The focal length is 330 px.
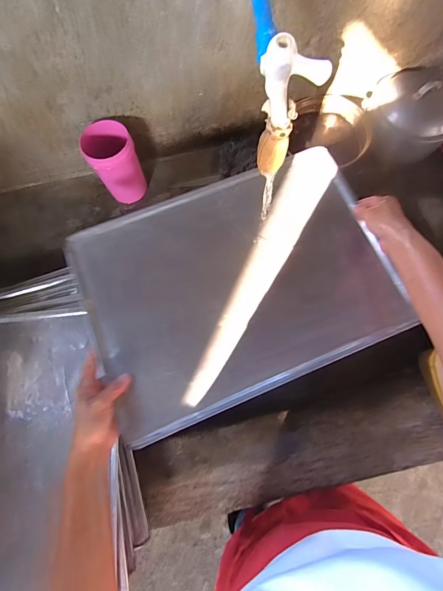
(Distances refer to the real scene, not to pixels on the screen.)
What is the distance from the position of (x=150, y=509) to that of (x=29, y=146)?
2.223 feet

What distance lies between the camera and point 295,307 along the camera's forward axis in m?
0.487

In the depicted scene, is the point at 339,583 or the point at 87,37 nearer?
the point at 339,583

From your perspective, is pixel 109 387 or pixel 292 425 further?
pixel 292 425

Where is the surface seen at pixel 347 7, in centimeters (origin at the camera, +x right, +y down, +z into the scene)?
(19.6, -44.8, 50.5)

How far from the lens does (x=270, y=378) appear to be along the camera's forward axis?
45.7 cm

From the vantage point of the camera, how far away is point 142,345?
0.471 m

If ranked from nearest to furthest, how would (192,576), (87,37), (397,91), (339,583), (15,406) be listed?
(339,583), (87,37), (15,406), (397,91), (192,576)

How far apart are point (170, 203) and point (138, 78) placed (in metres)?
0.214

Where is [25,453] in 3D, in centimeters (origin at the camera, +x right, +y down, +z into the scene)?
(-29.2, 23.5, 49.9)

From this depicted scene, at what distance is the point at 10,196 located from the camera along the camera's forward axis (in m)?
0.721

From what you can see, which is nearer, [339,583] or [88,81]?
[339,583]

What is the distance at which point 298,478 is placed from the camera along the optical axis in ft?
1.747

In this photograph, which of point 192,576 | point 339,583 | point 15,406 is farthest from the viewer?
point 192,576

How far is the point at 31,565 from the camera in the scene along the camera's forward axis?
17.75 inches

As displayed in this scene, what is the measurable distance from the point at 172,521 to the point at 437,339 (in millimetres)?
471

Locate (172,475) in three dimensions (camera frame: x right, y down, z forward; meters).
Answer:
(-0.080, 0.295, 0.542)

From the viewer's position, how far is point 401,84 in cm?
59.0

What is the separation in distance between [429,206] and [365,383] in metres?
0.389

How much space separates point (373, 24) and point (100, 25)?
1.412ft

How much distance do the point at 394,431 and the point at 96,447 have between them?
1.502ft

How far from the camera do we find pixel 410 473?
3.693 feet

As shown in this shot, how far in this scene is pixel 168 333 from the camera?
18.75 inches
